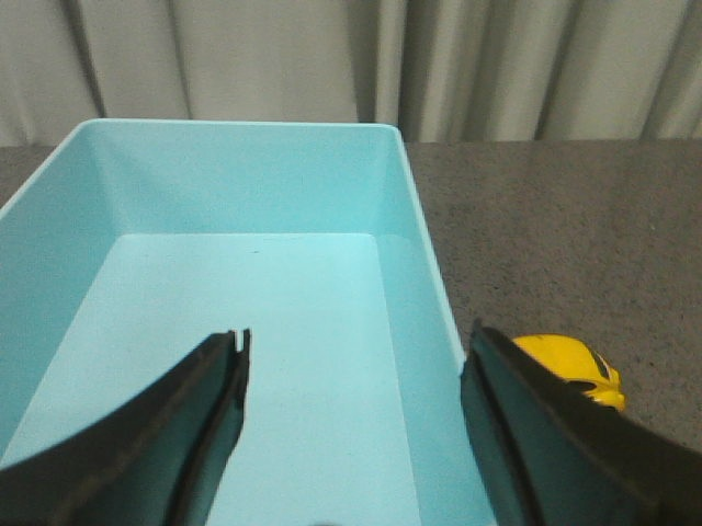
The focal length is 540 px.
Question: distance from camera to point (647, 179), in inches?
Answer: Depth: 22.6 inches.

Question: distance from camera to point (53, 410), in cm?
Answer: It's about 31.2 centimeters away.

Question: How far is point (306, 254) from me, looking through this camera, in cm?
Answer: Roughly 44.3 centimeters from the viewpoint.

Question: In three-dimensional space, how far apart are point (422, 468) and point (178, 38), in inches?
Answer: The distance is about 18.9 inches.

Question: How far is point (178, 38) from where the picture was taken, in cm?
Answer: 55.7 centimeters or so.

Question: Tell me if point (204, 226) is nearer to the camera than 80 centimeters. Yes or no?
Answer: yes

